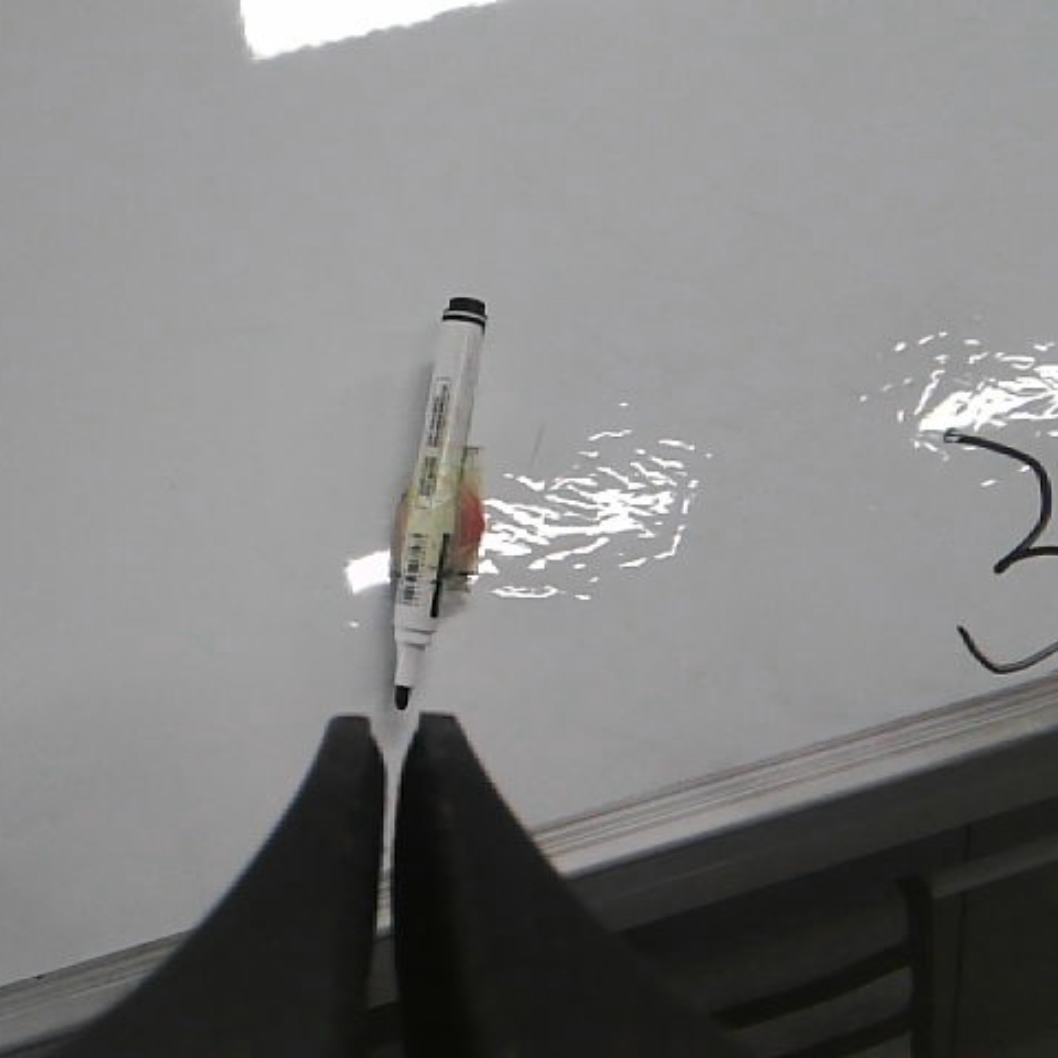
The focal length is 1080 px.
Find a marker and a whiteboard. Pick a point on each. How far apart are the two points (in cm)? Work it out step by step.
Marker: at (430, 501), depth ≈ 35.8 cm
Whiteboard: at (69, 292), depth ≈ 37.9 cm
Offset in the image plane ≈ 14.4 cm
Depth offset = 37.9 - 35.8 = 2.1 cm
Distance = √(offset in the image plane² + depth offset²) = √(14.4² + 2.1²) = 14.6 cm
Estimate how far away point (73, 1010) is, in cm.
34.5
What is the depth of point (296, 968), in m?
0.070
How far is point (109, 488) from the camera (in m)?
0.370
